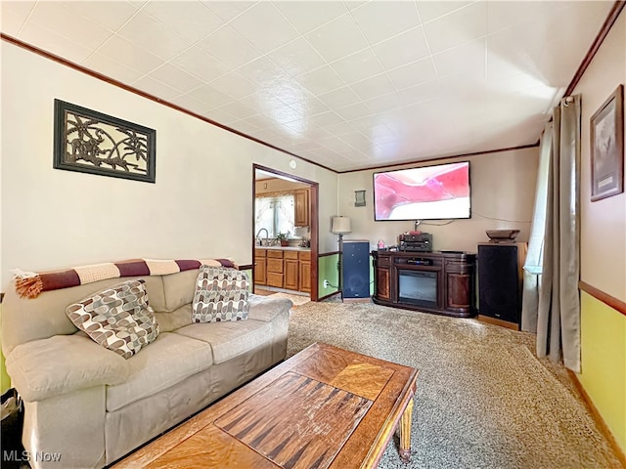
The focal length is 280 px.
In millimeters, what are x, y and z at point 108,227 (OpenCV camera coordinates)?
(-1622, -58, 2211)

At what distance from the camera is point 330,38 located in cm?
173

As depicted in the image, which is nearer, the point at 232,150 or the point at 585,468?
the point at 585,468

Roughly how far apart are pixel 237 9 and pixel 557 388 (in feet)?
10.9

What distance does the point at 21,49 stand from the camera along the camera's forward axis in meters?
1.80

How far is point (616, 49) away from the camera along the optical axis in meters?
1.52

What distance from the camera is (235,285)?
2428 mm

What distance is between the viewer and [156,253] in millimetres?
2527

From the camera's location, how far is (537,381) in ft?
7.19

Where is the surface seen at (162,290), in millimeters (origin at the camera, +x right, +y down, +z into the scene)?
(-1187, 445, 2209)

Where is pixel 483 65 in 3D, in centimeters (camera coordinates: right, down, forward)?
(122, -121, 200)

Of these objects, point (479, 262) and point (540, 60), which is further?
point (479, 262)

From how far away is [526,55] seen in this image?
188 centimetres

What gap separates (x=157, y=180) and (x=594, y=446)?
354 centimetres

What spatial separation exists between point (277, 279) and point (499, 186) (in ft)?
13.4

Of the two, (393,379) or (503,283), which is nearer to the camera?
(393,379)

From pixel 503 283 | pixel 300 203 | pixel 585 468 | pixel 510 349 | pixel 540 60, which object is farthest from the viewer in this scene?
pixel 300 203

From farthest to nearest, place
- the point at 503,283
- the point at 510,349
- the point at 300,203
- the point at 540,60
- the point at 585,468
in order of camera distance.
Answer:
the point at 300,203 > the point at 503,283 > the point at 510,349 > the point at 540,60 > the point at 585,468

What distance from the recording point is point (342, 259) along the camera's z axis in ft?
15.7

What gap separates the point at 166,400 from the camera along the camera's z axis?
1.64 meters

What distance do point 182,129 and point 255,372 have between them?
2347 millimetres

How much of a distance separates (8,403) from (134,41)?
7.17ft

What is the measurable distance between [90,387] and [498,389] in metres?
2.58
